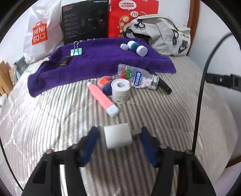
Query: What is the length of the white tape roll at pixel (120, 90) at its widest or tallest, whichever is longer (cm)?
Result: about 4.2cm
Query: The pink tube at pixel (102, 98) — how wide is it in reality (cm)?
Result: about 1.7cm
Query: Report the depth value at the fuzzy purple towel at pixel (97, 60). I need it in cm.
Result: about 17.0cm
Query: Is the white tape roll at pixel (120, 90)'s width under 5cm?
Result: yes
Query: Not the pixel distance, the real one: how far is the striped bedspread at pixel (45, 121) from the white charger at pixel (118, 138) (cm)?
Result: about 13.4cm
